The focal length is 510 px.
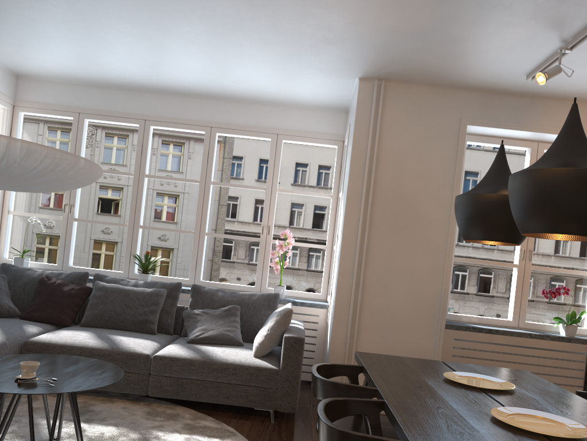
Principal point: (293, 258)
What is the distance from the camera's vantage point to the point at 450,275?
168 inches

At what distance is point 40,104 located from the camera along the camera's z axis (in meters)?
5.25

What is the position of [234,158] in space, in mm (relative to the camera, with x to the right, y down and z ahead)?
(-7054, -12044, 60858)

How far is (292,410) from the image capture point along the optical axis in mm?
3714

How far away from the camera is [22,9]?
366 centimetres

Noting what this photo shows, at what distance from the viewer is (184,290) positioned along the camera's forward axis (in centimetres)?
493

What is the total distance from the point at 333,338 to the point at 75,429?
2.18m

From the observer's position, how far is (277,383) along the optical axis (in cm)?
371

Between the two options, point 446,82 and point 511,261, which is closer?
point 446,82

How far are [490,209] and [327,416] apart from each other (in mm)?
1285

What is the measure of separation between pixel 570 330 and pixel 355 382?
2.52 meters

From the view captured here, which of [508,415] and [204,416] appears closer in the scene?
[508,415]

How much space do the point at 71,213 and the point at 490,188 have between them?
4.27 m

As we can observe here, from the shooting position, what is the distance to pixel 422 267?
168 inches

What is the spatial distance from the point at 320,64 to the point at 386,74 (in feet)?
1.80

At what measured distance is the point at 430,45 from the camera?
351cm

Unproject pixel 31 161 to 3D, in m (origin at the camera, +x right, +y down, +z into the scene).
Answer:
(-1.31, -0.49, 2.55)

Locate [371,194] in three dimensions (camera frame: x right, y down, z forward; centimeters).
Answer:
(65, -53, 424)

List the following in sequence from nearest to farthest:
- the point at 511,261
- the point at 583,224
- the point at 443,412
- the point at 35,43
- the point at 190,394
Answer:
the point at 583,224 < the point at 443,412 < the point at 190,394 < the point at 35,43 < the point at 511,261

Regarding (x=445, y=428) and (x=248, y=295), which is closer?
(x=445, y=428)

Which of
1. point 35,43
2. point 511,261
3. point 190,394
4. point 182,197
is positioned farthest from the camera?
point 182,197

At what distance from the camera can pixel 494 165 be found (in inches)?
103

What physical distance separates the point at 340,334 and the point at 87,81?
363 centimetres
